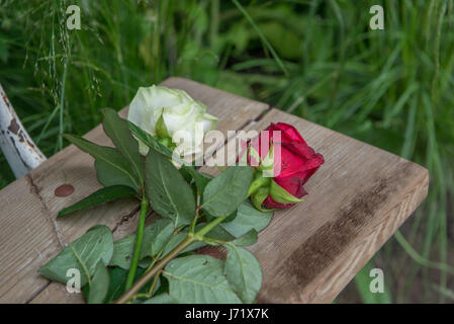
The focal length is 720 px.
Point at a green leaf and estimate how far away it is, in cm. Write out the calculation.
Position in the image: (99, 198)
Opposite edges: (57, 216), (130, 187)
Size in pixels = sqrt((130 - 57)^2 + (216 - 187)^2) = 79 px
Physical size: about 6.2 cm
Distance from the camera = focal length * physical size / size in pixels = 720 * 6.2 / 79 = 56.5 cm
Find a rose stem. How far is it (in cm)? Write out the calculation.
Position in the image: (167, 259)
Opposite edges: (115, 303), (224, 217)
Size in pixels = sqrt((224 - 115)^2 + (303 - 217)^2) = 139 px
Physical size: about 9.9 cm
Distance from the camera = focal length * physical size / size in pixels = 720 * 9.9 / 139 = 51.3 cm
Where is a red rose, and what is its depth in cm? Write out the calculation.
Position in the image: (283, 168)
Opposite edges: (273, 208), (289, 125)
Size in pixels = sqrt((289 - 273)^2 + (208 - 125)^2) = 85 px
Physical size: about 6.4 cm
Distance from the camera = focal length * physical size / size in pixels = 720 * 6.4 / 85 = 54.2 cm
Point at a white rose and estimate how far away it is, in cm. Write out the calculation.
Position in the image: (171, 117)
Opposite edges: (131, 101), (205, 133)
Size in pixels = sqrt((205 - 131)^2 + (133 - 101)^2) = 81 px
Physical size: about 6.6 cm
Distance from the camera = focal length * physical size / size in pixels = 720 * 6.6 / 81 = 58.7 cm
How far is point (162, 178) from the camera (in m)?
0.53
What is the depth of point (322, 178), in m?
0.61
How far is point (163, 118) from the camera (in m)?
0.57
